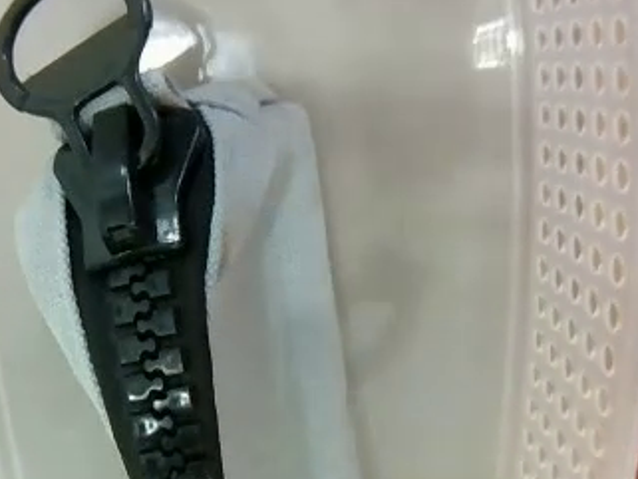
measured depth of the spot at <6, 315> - 23.0 cm
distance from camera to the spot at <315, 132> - 22.5 cm
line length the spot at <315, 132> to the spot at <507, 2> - 7.6 cm
